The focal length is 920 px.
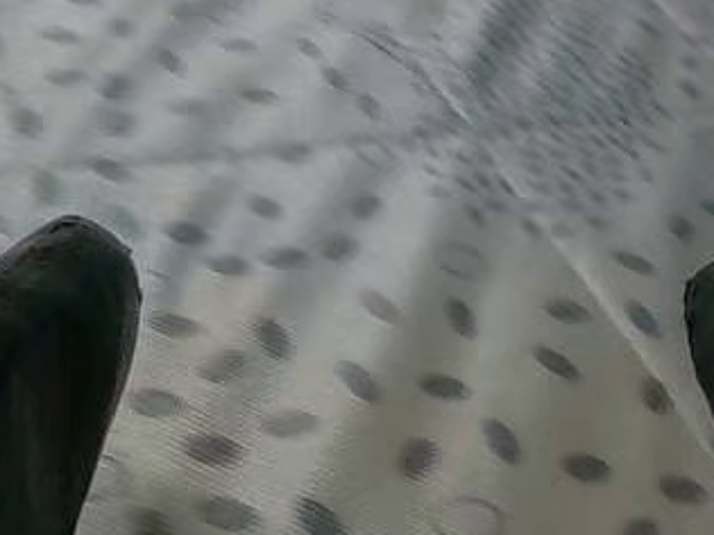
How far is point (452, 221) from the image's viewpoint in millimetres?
192

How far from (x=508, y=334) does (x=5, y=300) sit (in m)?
0.114

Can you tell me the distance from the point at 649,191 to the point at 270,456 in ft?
0.387

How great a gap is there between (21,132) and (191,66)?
0.044 m

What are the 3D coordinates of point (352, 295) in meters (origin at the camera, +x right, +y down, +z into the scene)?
(-0.001, 0.005, 0.171)

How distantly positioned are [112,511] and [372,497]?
0.039 m

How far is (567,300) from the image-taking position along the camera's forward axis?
184 millimetres

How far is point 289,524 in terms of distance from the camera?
0.451 ft

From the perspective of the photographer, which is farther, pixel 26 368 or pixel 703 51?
pixel 703 51

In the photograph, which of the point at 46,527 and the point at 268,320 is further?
the point at 268,320

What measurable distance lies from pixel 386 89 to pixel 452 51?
0.029 metres

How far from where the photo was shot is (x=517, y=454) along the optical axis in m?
0.155

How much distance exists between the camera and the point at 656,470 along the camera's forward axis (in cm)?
16.0

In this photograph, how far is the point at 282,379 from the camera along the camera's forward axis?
0.508 ft

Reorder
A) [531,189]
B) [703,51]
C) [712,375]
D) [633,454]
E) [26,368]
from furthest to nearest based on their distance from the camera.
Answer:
[703,51]
[531,189]
[633,454]
[712,375]
[26,368]

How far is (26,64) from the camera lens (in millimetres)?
195

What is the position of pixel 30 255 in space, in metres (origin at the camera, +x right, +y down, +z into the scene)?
(-0.032, -0.001, 0.089)

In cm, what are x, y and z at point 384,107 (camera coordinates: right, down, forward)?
(0.6, -3.7, 21.4)

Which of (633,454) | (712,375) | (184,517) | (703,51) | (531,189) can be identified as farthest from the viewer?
(703,51)

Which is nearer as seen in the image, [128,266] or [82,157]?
[128,266]

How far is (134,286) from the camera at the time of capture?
0.107 m

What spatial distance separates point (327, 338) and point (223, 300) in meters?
0.020

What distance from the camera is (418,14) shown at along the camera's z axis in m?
0.246
